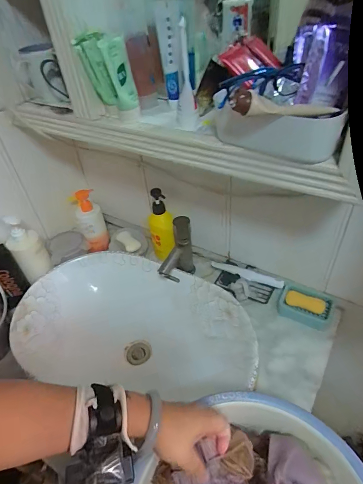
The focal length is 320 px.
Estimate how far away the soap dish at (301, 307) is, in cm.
78.1
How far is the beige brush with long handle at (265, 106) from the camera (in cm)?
40.0
